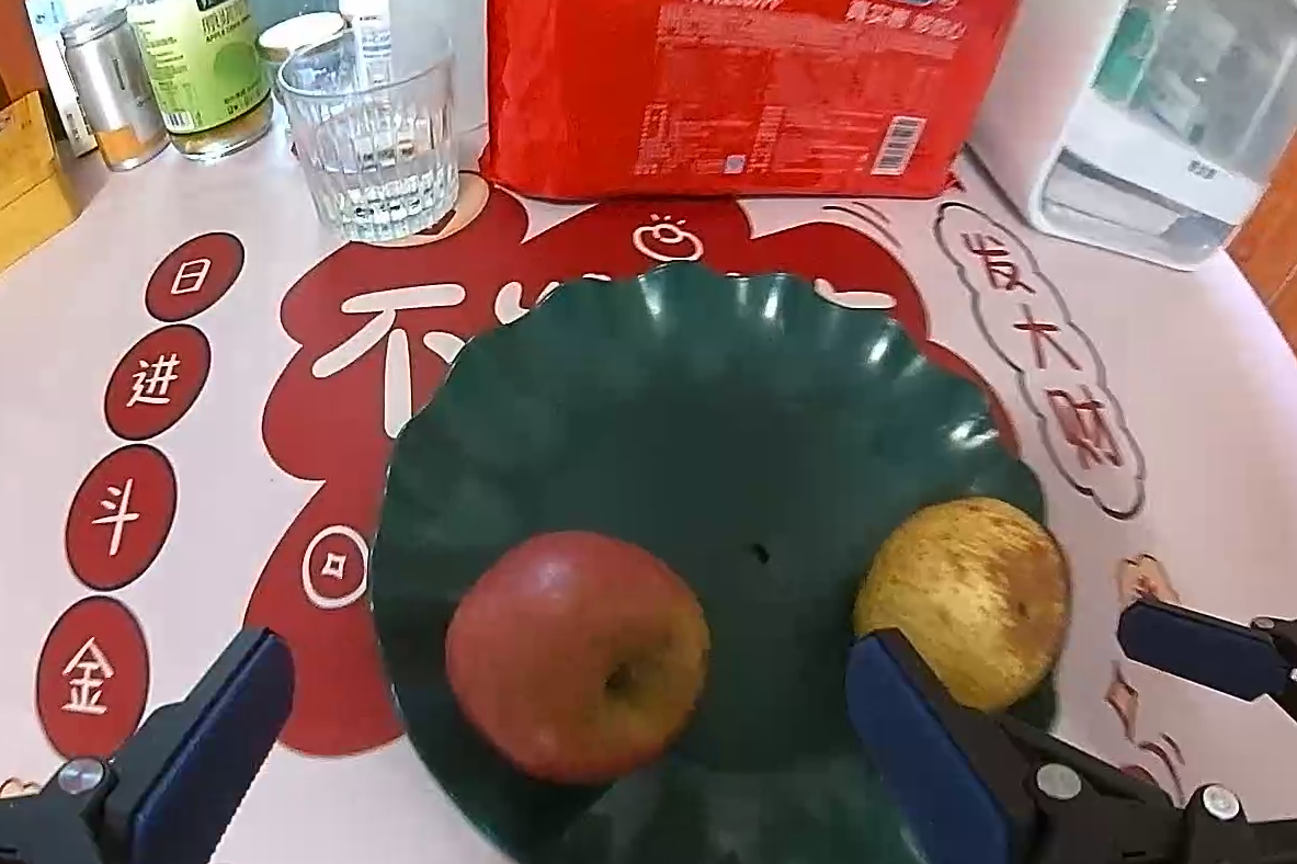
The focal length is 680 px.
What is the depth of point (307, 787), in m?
0.179
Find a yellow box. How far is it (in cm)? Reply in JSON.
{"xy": [9, 184], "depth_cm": 28.3}
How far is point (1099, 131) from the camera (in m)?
0.266
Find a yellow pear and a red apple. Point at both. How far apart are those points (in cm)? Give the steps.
Yellow pear: pixel (978, 584), depth: about 15.5 cm
Red apple: pixel (576, 649), depth: about 14.7 cm
Difference in the image plane: about 11.0 cm
Depth difference = 15.5 - 14.7 = 0.8 cm
Straight-line distance = sqrt(difference in the image plane^2 + depth difference^2) = sqrt(11.0^2 + 0.8^2) = 11.0 cm
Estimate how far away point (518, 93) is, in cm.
27.5
